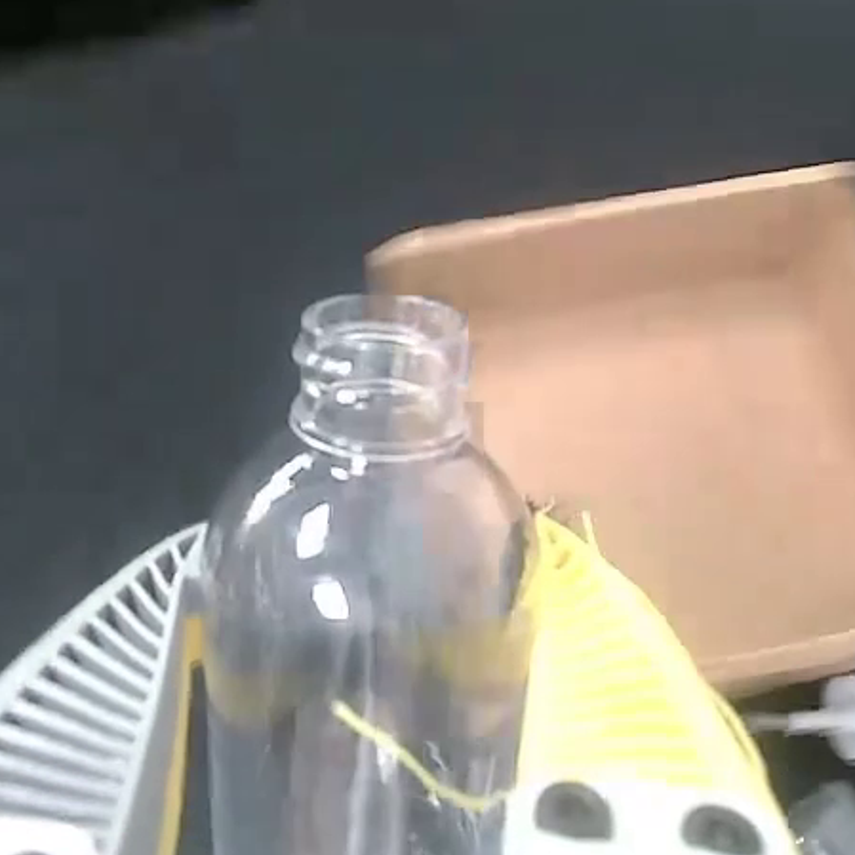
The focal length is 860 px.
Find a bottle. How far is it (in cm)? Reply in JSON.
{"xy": [368, 555], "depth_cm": 10.0}
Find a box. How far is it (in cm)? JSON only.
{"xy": [718, 366], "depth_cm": 31.8}
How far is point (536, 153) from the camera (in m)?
0.378
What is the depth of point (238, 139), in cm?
39.2
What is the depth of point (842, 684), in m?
0.262
